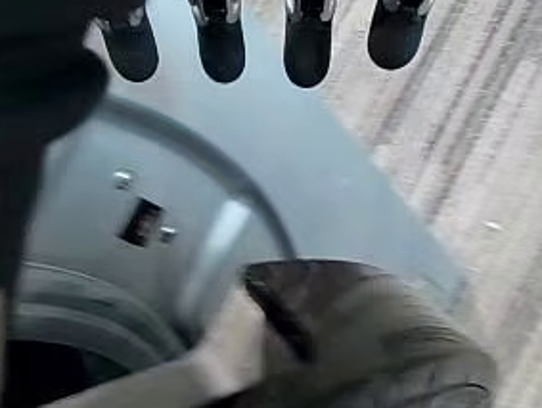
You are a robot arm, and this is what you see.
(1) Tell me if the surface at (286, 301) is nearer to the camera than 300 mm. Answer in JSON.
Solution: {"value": true}
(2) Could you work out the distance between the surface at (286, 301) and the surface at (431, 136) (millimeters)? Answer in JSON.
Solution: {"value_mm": 481}
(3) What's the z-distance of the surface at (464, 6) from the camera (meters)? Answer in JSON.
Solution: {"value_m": 0.657}
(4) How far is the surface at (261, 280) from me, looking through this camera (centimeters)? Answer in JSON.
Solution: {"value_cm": 20.2}
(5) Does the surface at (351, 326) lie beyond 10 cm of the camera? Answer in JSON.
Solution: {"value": true}
